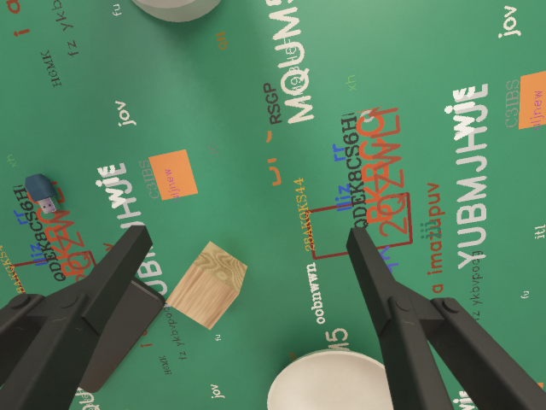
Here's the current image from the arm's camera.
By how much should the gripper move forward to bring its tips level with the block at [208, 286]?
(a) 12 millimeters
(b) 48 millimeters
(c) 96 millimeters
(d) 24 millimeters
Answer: d
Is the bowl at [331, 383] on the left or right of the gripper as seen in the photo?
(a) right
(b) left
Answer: a
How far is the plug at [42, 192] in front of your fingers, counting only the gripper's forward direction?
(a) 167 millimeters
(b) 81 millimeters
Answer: b
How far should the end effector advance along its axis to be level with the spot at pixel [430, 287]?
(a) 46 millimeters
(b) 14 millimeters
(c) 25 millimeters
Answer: a
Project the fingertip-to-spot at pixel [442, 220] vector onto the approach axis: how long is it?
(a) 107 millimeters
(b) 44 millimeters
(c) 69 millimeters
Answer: c
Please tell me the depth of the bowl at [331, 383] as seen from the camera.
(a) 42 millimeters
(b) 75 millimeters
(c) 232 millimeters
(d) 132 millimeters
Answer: c
